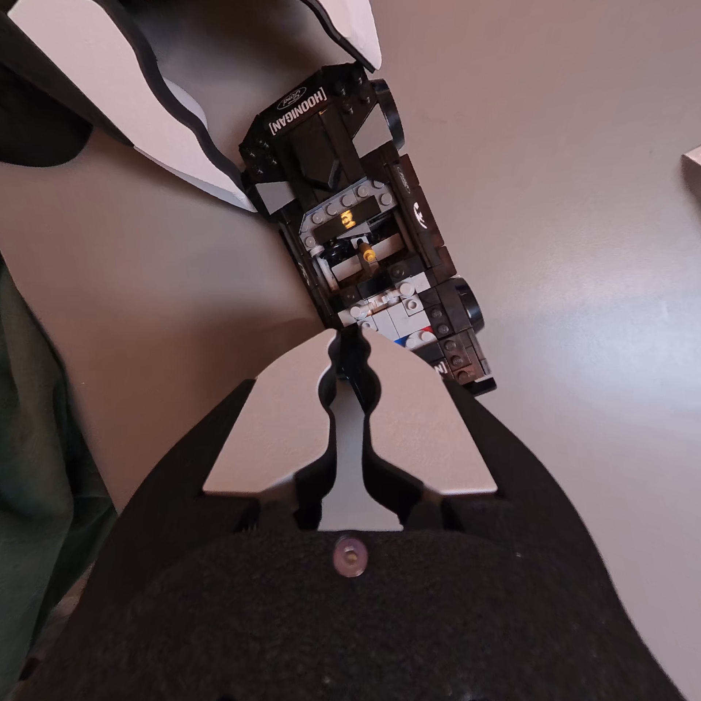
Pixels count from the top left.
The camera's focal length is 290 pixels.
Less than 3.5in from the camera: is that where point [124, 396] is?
No.
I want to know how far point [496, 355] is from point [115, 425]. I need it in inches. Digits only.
10.7
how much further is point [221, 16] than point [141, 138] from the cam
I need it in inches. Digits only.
1.2
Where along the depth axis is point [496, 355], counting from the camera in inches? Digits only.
6.4
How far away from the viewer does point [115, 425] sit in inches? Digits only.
8.8
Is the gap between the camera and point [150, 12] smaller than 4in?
No.
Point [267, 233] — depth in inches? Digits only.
6.8
